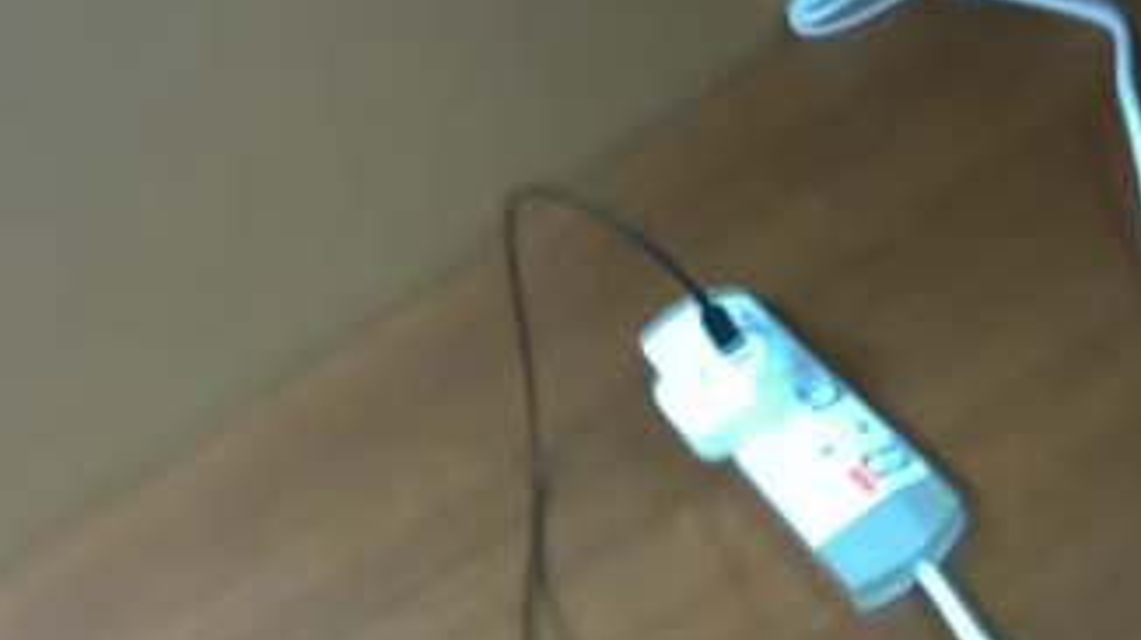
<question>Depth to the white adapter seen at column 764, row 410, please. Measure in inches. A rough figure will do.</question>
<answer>22 in</answer>
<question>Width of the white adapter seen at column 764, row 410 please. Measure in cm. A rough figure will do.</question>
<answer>7 cm</answer>
